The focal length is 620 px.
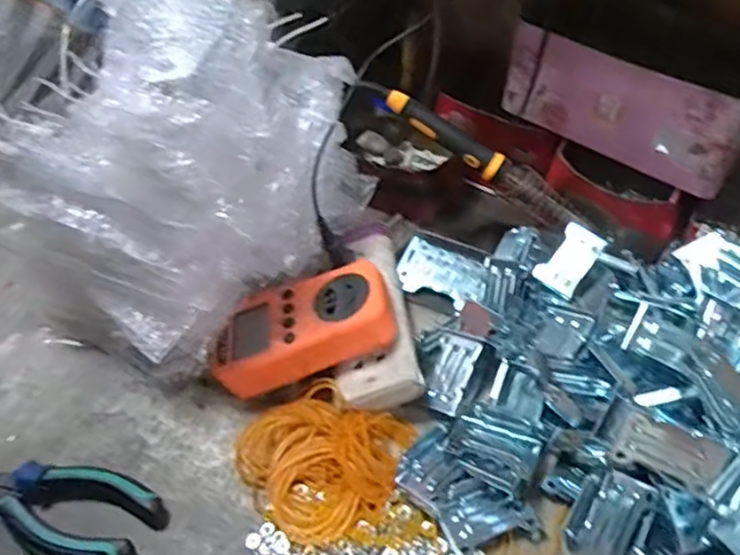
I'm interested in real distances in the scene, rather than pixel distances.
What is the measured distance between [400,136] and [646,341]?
0.34 m

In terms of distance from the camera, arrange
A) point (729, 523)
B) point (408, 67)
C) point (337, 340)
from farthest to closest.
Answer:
point (408, 67) > point (337, 340) > point (729, 523)

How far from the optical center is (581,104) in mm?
510

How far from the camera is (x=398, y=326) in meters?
0.44

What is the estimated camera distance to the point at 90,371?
0.48 metres

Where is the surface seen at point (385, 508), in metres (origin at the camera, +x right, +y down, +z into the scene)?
(0.011, 0.144, 0.393)

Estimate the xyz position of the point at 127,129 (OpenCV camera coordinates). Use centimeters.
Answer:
(-13.7, -8.5, 36.7)

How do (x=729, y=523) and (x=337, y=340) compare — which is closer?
(x=729, y=523)

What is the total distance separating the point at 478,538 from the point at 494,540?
0.01 metres

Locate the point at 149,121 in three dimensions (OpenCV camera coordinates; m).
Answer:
(-0.124, -0.089, 0.365)

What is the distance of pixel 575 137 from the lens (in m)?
0.53

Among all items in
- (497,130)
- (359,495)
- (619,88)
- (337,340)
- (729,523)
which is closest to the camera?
(729,523)

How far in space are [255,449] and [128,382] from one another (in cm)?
11.5

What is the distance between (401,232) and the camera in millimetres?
598

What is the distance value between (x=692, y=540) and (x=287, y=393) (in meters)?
0.27

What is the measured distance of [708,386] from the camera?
0.36 metres

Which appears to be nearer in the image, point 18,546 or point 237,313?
point 18,546

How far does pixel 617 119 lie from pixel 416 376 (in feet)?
0.90

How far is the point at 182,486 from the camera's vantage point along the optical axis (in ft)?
1.35

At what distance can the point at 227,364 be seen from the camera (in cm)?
44.2

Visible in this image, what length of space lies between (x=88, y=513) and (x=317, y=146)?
283mm

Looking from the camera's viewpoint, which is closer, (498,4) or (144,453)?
(144,453)

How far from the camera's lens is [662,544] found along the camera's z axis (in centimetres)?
34.4
